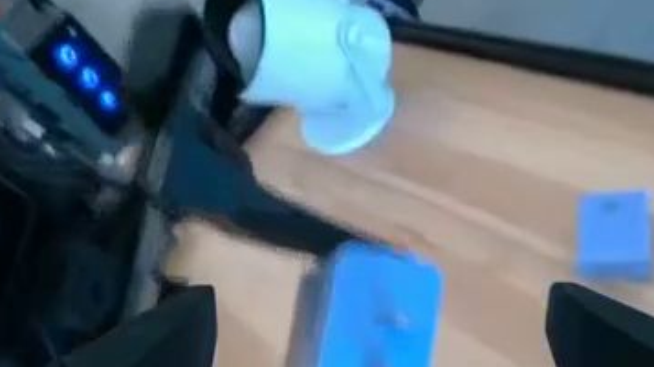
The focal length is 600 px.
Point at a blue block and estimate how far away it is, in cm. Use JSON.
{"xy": [614, 252], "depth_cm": 38.7}
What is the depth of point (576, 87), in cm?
50.9
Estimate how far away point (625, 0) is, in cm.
169.5
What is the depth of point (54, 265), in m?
0.17
